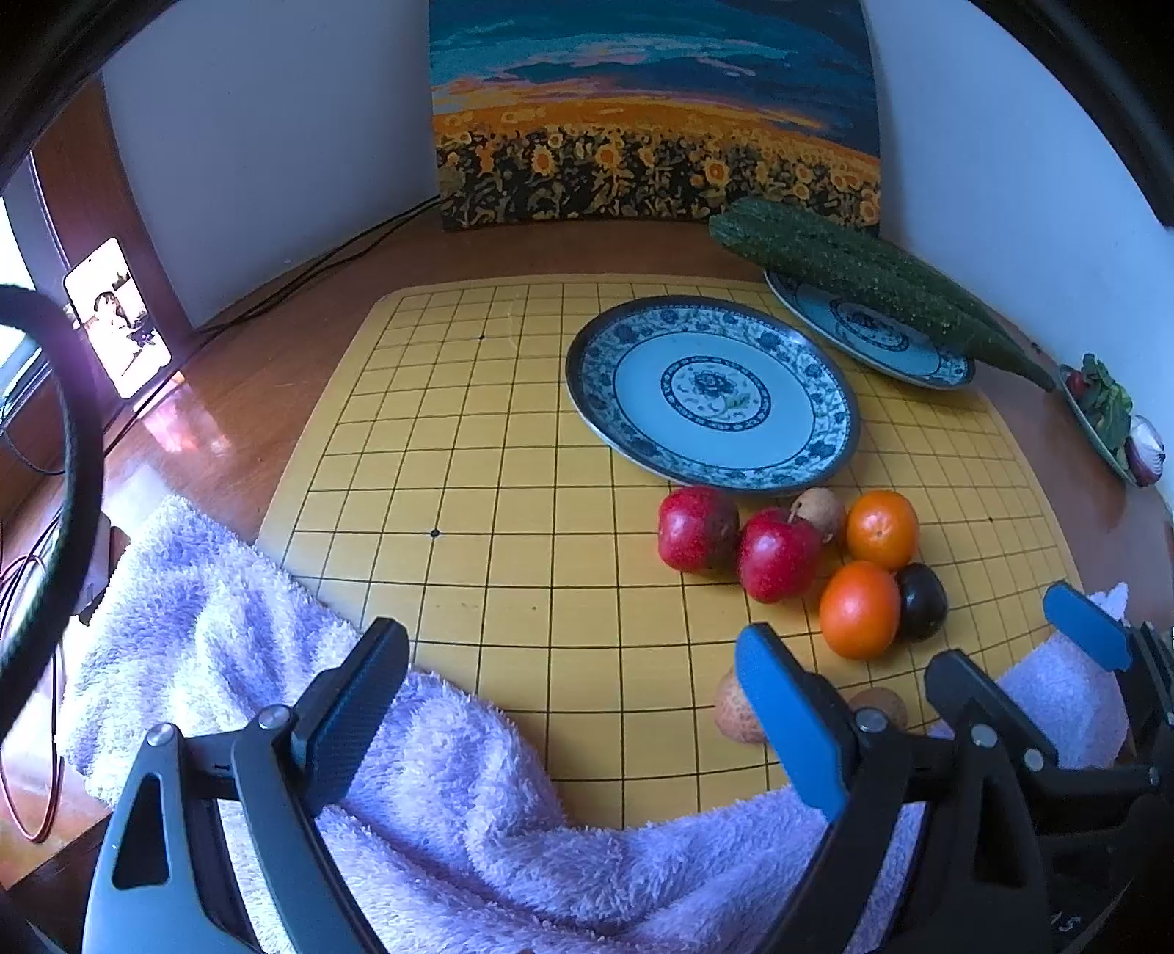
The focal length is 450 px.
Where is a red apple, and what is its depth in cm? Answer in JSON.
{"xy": [698, 518], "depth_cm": 14.0}
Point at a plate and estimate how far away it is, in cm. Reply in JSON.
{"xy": [706, 392], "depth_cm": 21.1}
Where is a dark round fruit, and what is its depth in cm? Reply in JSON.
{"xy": [923, 597], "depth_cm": 12.2}
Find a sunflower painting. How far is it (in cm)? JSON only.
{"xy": [519, 133], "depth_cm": 32.0}
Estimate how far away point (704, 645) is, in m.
0.143
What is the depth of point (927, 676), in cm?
9.3
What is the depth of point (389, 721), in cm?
12.3
